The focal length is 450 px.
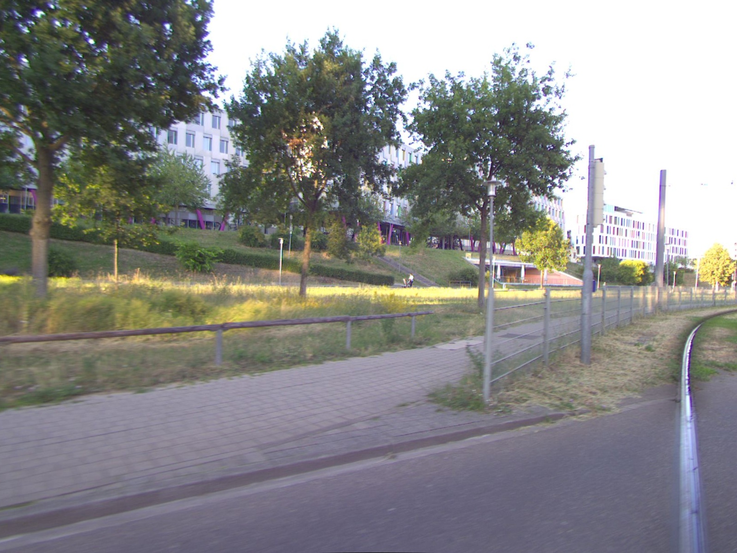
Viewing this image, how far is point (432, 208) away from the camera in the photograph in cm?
1887

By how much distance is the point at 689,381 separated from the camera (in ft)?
21.6

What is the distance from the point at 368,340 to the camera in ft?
29.6

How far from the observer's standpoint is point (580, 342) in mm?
7863

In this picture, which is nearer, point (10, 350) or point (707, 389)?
point (707, 389)

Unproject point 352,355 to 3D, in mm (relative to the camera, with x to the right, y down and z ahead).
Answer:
(-276, 1307, 7770)

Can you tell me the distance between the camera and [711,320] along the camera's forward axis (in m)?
15.3

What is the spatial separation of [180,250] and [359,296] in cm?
3818

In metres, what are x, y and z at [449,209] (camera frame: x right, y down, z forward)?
(3.23, -2.56, 17.95)

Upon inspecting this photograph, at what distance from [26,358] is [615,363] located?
29.4 feet

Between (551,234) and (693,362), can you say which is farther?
(551,234)

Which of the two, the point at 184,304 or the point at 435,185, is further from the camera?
the point at 435,185

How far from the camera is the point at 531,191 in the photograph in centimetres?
1793

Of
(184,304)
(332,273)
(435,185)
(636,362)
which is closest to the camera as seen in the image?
(636,362)

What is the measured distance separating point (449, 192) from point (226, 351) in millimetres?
12170

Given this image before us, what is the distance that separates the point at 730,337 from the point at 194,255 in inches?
1725

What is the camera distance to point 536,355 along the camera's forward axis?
731 centimetres

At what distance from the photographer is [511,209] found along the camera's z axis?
20.6 m

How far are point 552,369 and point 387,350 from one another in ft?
9.59

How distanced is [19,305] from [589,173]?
32.9ft

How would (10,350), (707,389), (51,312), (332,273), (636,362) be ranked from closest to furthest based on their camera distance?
(707,389) < (10,350) < (636,362) < (51,312) < (332,273)

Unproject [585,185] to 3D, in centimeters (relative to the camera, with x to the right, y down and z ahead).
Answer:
(383, -154, 793)

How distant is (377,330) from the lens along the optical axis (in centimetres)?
1019
